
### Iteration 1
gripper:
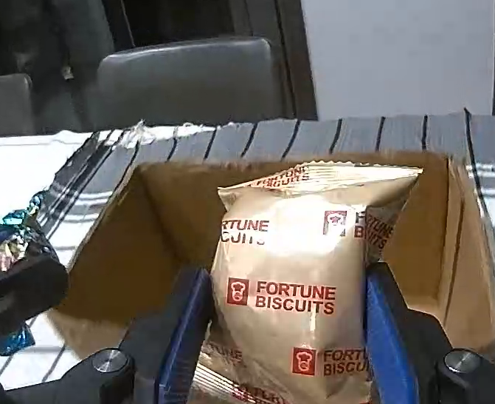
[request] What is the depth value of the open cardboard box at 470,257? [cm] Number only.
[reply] 21
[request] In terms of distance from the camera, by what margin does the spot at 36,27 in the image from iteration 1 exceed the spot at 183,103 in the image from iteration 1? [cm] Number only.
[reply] 91
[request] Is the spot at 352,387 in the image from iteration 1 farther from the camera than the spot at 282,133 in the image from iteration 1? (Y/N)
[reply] N

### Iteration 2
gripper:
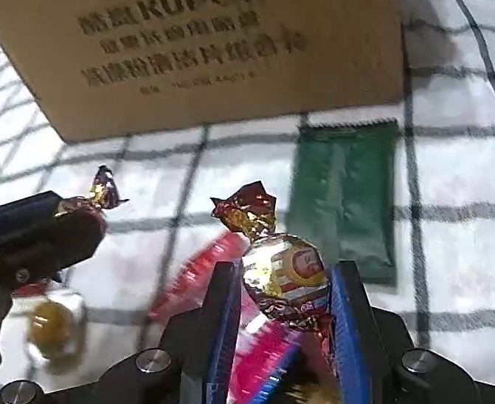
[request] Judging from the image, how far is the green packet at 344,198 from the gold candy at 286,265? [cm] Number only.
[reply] 8
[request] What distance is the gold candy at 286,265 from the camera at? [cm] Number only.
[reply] 12
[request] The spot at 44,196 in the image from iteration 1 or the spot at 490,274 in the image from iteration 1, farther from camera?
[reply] spot at 44,196 in the image from iteration 1
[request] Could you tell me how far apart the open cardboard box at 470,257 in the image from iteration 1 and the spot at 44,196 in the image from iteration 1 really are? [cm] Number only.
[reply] 54
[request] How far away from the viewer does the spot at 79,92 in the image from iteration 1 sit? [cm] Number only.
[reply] 173
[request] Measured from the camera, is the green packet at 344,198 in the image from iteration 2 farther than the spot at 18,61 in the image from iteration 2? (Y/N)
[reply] N
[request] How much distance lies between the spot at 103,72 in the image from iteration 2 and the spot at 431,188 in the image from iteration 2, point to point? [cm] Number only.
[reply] 18
